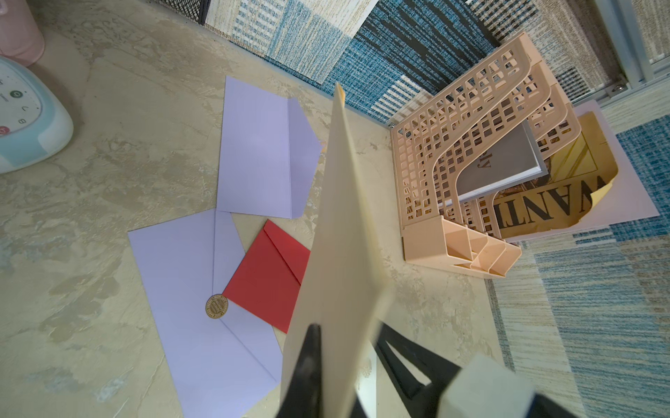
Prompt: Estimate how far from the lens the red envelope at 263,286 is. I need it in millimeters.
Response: Its depth is about 308 millimeters.

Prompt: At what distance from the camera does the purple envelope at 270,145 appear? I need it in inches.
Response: Depth: 15.1 inches.

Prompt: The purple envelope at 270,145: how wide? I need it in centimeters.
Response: Approximately 15.0 centimeters.

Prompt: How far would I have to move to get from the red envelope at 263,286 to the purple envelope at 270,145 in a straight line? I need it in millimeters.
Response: I'd say 205 millimeters.

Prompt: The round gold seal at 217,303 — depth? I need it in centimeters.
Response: Approximately 27.4 centimeters.

